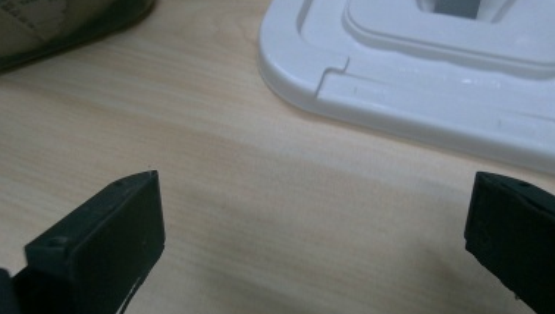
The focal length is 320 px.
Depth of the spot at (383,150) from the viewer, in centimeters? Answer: 12.5 cm
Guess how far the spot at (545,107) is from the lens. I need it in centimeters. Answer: 11.6 cm
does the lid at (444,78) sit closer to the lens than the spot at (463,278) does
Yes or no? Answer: no
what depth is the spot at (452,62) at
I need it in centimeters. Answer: 13.3 cm
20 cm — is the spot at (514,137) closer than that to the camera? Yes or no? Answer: yes
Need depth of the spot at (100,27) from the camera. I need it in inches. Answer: 6.5 in
